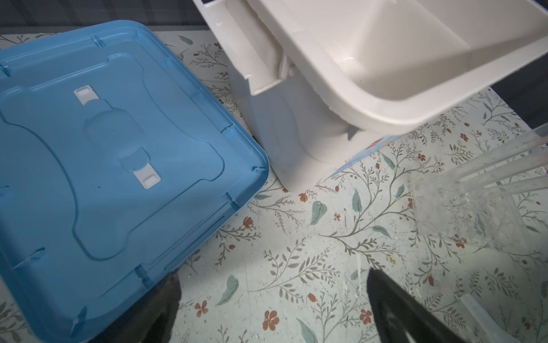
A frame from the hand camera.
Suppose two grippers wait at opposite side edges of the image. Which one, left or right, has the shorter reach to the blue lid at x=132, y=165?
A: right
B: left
B
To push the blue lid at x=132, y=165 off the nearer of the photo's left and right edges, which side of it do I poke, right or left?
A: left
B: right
B
